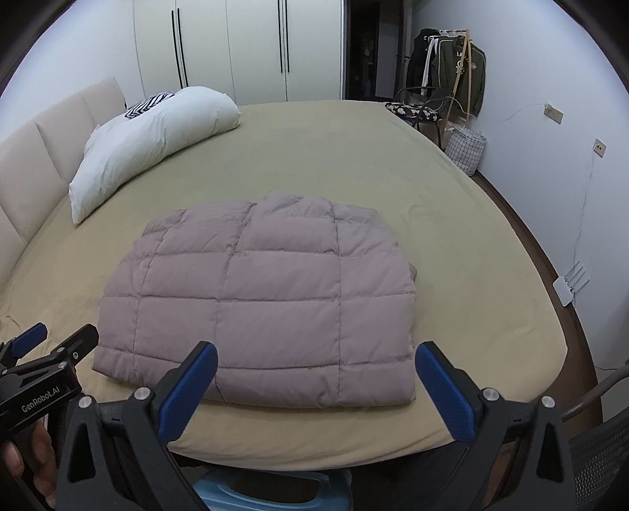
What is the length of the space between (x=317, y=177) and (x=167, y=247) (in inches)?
17.22

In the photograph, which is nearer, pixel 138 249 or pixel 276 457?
pixel 276 457

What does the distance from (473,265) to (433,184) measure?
32.4cm

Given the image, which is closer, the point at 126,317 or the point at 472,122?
the point at 126,317

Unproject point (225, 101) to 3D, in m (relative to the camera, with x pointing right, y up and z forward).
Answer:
(-0.398, 0.798, 0.849)

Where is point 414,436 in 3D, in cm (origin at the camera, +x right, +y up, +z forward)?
(13.3, -21.0, 24.0)

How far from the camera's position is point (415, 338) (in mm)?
318

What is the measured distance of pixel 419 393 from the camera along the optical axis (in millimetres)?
268

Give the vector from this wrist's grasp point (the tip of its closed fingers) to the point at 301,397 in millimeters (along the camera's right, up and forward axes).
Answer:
(-12, -102, 116)

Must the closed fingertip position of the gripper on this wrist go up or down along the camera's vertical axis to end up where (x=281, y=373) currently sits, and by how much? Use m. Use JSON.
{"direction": "down", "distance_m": 0.072}

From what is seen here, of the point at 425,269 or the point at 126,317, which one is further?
the point at 425,269

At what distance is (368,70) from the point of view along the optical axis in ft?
10.666

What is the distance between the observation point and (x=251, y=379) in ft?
0.813

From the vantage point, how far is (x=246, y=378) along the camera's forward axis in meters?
0.248

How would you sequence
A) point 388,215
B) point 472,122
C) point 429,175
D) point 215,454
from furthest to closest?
point 472,122, point 429,175, point 388,215, point 215,454

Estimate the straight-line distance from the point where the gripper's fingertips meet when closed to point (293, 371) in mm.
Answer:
140

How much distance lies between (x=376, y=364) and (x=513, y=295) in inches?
13.57

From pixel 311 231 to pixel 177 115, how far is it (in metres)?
0.898

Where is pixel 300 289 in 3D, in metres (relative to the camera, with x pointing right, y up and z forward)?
(-0.014, -0.018, 0.306)

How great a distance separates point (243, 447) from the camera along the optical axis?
0.785ft

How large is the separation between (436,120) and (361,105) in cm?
88.4

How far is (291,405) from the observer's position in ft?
0.827

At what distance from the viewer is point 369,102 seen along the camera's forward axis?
130.7 centimetres

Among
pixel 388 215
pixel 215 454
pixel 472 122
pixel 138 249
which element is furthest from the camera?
pixel 472 122

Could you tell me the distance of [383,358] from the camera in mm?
254

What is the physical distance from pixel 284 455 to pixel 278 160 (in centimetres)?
75.1

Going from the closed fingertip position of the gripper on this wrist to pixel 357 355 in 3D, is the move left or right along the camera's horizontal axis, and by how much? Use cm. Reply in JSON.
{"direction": "right", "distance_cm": 5.0}
